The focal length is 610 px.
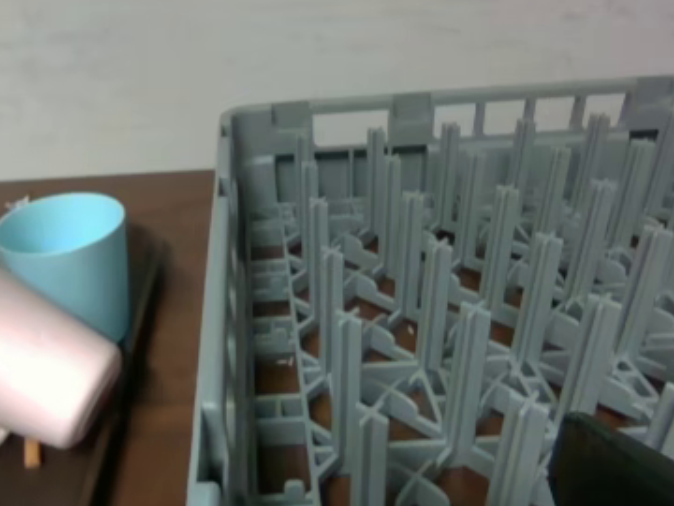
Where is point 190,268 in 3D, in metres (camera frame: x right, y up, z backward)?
(-0.112, -0.012, -0.453)

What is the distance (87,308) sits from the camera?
1.106ft

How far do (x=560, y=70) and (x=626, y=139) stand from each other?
0.463 ft

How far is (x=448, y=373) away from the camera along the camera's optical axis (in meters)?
0.338

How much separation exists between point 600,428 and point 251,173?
420 millimetres

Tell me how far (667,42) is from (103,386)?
57.6 centimetres

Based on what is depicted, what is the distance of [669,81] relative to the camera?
0.504 metres

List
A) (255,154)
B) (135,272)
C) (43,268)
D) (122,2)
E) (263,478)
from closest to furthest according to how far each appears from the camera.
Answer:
(263,478)
(43,268)
(135,272)
(255,154)
(122,2)

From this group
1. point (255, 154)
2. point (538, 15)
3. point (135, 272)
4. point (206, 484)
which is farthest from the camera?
point (538, 15)

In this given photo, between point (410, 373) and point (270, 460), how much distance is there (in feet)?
0.298

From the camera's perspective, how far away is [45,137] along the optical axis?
1.900ft

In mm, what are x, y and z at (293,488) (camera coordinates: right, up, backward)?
(-20, -103, -268)

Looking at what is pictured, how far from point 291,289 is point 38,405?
18.0cm

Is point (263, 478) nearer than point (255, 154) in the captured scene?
Yes

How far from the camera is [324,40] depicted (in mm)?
562

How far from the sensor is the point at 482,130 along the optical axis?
50.1 cm

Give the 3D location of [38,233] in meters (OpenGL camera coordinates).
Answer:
(-0.188, 0.012, -0.360)

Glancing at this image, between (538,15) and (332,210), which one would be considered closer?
(332,210)

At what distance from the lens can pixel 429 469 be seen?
0.288m

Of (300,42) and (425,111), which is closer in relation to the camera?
(425,111)

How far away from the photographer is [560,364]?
35.1cm

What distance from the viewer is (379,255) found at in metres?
0.442

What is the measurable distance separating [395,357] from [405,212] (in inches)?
3.69
